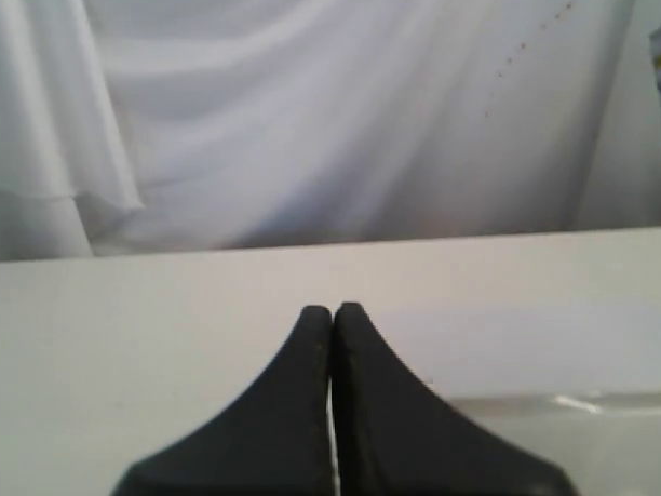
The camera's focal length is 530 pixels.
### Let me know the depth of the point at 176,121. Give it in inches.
33.3in

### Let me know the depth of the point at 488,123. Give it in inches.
34.2in

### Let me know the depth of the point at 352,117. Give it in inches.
32.9in

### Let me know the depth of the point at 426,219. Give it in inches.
36.7in

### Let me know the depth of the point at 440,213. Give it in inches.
36.6in

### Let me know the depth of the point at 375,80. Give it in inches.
32.1in

